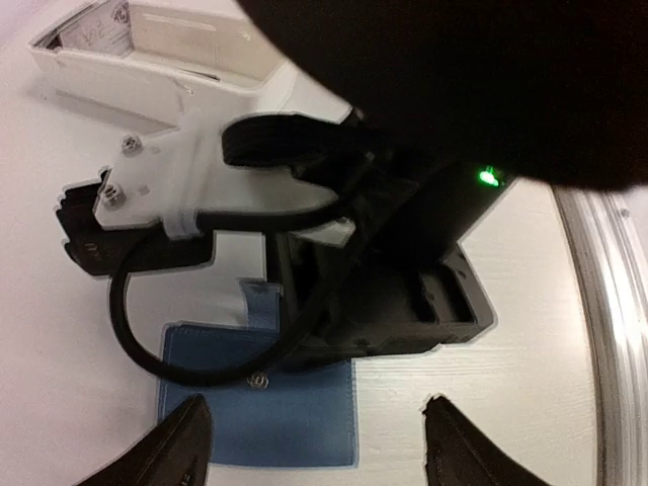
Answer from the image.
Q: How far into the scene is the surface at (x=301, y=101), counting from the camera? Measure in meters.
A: 0.291m
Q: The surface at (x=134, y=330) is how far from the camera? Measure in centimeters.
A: 18.5cm
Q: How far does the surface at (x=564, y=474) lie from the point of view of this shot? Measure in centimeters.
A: 16.9cm
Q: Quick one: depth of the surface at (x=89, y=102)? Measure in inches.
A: 10.4in
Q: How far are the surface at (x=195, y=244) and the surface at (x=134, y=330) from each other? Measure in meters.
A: 0.131m
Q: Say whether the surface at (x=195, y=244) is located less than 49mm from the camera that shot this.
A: Nope
